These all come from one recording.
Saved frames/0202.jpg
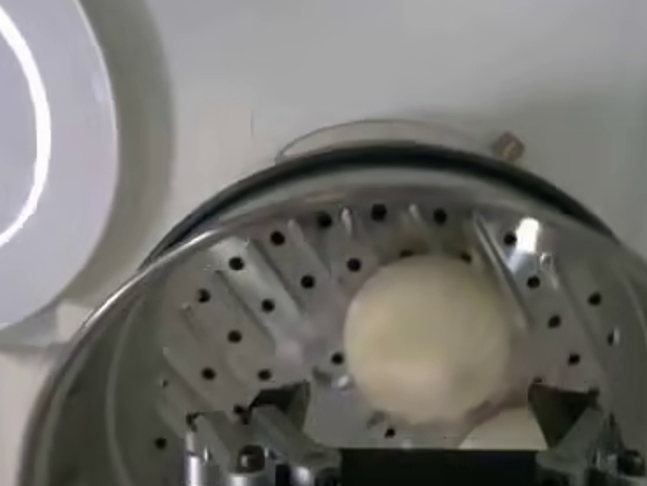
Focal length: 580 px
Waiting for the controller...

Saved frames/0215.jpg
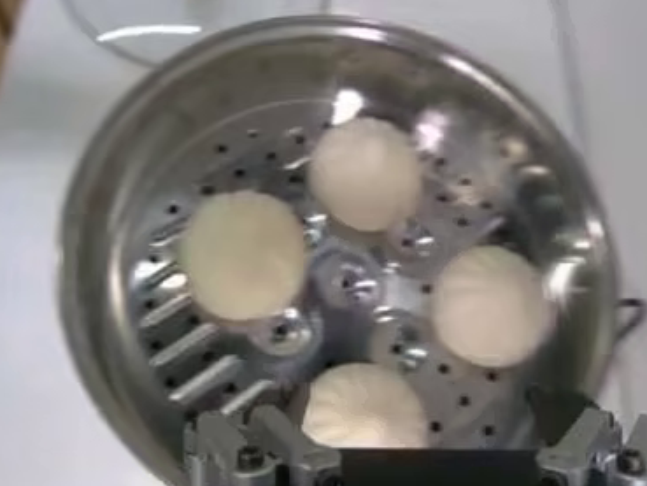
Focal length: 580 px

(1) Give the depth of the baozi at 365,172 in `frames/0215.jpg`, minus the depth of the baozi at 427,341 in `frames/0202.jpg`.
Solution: 12.1cm
